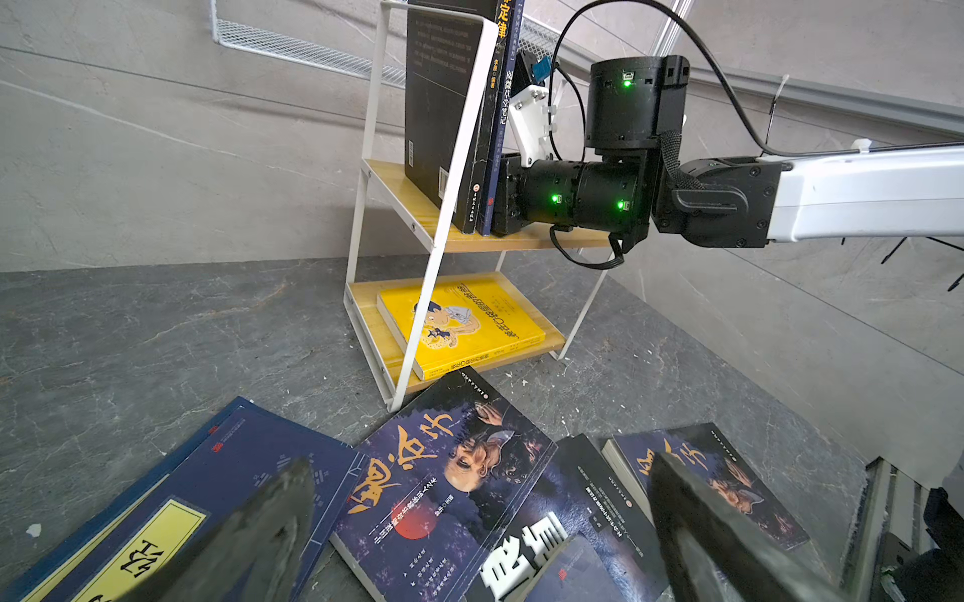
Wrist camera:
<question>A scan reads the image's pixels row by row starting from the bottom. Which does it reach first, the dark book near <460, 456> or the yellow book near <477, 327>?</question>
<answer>the dark book</answer>
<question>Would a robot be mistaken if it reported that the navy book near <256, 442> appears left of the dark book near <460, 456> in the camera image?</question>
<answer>no</answer>
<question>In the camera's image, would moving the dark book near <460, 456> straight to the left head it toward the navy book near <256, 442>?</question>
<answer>yes</answer>
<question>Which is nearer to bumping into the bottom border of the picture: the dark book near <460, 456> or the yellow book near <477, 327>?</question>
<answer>the dark book</answer>
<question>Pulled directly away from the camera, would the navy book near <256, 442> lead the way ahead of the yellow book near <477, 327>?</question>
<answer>no</answer>
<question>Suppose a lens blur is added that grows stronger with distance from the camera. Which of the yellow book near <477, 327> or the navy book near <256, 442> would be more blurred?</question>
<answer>the yellow book</answer>
